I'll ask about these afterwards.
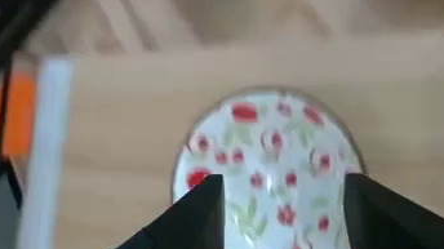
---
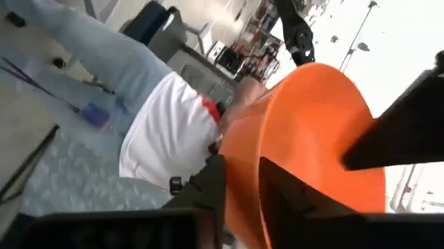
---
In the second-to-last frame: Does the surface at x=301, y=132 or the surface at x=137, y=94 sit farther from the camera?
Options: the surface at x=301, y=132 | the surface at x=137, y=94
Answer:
the surface at x=137, y=94
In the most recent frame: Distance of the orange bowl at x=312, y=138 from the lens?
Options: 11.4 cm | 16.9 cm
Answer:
16.9 cm
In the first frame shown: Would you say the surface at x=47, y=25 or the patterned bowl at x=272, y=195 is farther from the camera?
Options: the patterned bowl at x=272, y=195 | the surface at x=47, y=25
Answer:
the surface at x=47, y=25
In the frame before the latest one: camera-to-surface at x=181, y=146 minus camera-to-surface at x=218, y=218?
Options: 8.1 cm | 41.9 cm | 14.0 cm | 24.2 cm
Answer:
24.2 cm
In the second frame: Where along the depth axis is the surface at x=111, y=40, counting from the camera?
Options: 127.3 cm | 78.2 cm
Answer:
78.2 cm
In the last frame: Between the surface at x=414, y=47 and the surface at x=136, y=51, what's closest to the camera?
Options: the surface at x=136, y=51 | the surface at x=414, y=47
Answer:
the surface at x=136, y=51
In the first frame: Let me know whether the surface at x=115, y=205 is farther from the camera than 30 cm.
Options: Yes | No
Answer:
Yes
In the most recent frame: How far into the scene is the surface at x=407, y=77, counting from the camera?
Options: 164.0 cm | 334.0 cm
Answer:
334.0 cm
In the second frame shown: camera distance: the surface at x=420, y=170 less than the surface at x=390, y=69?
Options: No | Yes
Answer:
Yes
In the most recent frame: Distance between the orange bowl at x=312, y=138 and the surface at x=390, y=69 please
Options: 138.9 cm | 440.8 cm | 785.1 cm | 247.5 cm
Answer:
440.8 cm
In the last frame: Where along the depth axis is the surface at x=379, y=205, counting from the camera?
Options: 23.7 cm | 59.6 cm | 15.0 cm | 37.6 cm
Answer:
15.0 cm
